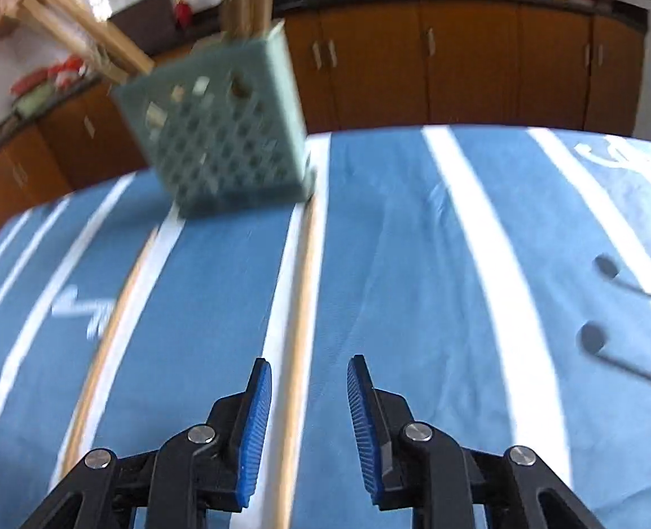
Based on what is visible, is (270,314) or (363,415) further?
(270,314)

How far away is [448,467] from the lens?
2.49 inches

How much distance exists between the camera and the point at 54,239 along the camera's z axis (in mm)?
350

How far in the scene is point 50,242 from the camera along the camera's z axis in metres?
0.350

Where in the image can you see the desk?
(480,281)

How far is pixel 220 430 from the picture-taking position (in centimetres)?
8.0

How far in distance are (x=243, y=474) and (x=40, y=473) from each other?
20.8cm

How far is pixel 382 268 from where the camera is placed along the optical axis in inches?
8.83

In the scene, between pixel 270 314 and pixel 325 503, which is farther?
pixel 270 314

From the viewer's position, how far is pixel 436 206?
0.262 m

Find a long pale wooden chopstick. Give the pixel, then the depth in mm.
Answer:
(293,388), 173 mm

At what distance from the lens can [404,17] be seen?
1.042 metres

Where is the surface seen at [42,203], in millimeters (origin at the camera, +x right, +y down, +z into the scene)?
(-1496, -349, 1377)

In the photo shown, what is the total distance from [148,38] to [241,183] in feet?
6.266

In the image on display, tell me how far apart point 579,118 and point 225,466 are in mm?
1824

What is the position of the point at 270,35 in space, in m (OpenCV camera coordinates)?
(-0.033, -0.146, 0.185)

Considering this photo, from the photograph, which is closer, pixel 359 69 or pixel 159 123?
pixel 159 123

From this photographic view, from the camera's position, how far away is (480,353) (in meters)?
0.169

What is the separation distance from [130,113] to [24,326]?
0.234 m
